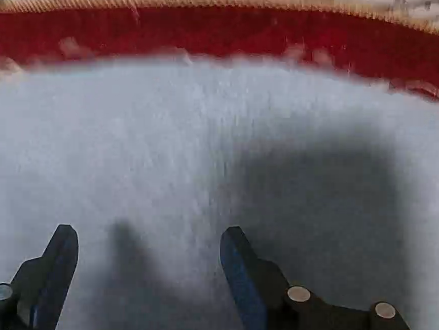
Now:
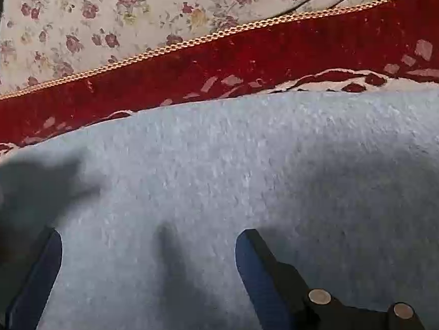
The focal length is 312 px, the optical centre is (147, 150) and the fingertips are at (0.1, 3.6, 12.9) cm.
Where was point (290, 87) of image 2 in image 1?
[373, 85]
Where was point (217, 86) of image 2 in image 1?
[298, 58]
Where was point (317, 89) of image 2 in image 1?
[398, 98]
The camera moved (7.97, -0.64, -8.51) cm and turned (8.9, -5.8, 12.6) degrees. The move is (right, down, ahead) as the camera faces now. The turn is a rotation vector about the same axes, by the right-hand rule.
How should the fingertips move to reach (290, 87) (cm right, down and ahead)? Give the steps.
In image 1: (373, 85)
Lens distortion: too large to triangulate
Depth: about 29.9 cm
Right of the camera: about 15.1 cm
Down from the camera: about -6.7 cm
From the fingertips = (right, down, depth) - fingertips = (15.1, -6.7, 29.9) - (0.1, 3.6, 12.9) = (15.0, -10.3, 17.0) cm
Would closing now pinch that exact spot? no
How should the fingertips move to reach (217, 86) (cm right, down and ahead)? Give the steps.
In image 1: (298, 58)
Lens distortion: too large to triangulate
Depth: about 34.4 cm
Right of the camera: about 8.0 cm
Down from the camera: about -7.4 cm
From the fingertips = (right, down, depth) - fingertips = (8.0, -7.4, 34.4) - (0.1, 3.6, 12.9) = (7.9, -11.0, 21.5) cm
Would closing now pinch that exact spot? no
